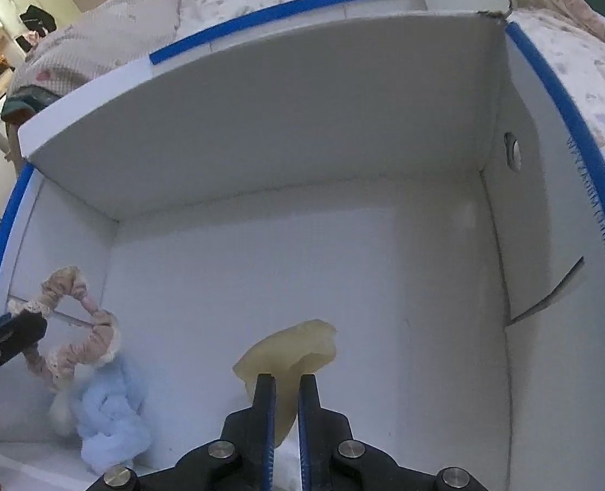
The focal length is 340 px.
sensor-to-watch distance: not in view
camera-to-spot at pixel (120, 319) distance: 0.25 m
depth at the fluffy pale blue cloth: 0.16 m
